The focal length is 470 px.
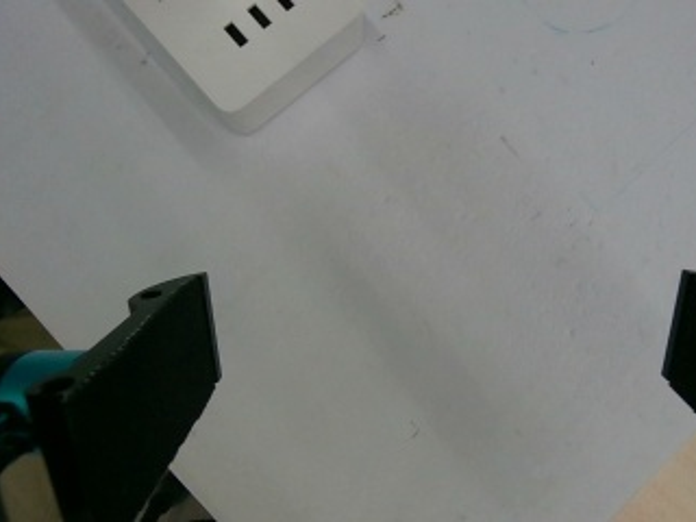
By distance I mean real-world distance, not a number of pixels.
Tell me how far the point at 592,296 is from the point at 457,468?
4.48 inches

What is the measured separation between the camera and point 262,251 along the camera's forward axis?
0.244 m

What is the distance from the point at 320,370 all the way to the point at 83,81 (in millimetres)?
190

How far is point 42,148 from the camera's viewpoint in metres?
0.249

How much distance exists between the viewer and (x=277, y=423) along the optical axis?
23.7cm

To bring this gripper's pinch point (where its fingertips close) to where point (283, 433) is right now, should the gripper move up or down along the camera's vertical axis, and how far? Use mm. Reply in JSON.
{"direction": "down", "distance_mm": 79}

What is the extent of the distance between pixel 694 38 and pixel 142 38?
0.997ft

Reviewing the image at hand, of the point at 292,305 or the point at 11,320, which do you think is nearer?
the point at 292,305

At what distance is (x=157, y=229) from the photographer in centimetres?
24.5

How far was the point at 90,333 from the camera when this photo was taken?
242 mm

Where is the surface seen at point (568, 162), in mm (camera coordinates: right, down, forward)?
(120, -54, 247)

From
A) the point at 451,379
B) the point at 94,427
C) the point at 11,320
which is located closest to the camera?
the point at 94,427

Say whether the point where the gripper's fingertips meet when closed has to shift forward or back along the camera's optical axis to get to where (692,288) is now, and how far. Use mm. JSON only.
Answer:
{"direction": "back", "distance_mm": 27}

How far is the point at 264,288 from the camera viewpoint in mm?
243

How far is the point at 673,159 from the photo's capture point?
246 mm

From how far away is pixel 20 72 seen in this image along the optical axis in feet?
0.827

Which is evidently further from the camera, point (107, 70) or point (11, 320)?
point (11, 320)

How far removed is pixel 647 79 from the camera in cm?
25.0

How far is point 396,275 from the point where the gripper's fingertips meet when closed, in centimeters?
13.2

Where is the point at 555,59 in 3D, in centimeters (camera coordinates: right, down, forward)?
(11.5, -11.1, 25.1)

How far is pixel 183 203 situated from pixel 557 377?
21.2cm

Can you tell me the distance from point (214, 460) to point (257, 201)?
13.0cm

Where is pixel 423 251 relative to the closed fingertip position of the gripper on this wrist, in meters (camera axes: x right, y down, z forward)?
(0.021, -0.011, 0.132)

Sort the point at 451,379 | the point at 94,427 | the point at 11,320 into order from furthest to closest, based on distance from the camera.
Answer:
1. the point at 11,320
2. the point at 451,379
3. the point at 94,427

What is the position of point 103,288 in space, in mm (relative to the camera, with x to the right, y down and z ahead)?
(-120, 13, 244)

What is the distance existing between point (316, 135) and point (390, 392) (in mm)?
137

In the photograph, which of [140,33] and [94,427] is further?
[140,33]
